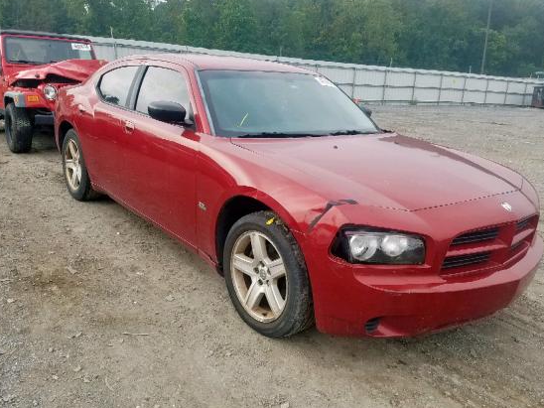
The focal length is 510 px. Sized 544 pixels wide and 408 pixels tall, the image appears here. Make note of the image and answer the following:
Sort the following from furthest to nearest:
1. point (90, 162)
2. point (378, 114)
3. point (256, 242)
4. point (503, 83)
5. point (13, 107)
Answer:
point (503, 83)
point (378, 114)
point (13, 107)
point (90, 162)
point (256, 242)

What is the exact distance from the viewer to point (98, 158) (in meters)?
4.69

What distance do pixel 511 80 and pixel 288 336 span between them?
126 feet

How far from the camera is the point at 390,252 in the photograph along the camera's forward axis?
8.11ft

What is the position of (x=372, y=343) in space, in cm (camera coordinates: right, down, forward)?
(60, 83, 305)

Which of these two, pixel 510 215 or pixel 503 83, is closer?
pixel 510 215

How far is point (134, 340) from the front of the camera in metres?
2.97

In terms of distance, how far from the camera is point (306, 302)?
107 inches

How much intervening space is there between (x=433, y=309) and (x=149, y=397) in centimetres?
144

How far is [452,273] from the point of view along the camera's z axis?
2.55 m

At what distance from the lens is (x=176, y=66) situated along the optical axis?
12.8 ft

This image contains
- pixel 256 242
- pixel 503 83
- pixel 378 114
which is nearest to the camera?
pixel 256 242

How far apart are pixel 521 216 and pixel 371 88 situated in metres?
25.8

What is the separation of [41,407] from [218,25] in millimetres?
81194

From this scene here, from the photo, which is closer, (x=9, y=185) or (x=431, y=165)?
(x=431, y=165)

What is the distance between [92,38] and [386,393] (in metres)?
18.5

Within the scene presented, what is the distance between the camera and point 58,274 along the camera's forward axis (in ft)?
12.3

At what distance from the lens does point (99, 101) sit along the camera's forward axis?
475 centimetres

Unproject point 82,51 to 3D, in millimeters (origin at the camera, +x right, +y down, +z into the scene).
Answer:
(-3475, -2810, 9303)

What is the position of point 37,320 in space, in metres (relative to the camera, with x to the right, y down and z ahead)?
(-1.43, 0.71, 3.12)

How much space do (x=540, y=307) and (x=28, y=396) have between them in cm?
328

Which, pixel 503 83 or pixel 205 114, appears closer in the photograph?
pixel 205 114

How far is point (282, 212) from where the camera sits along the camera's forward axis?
8.85 feet
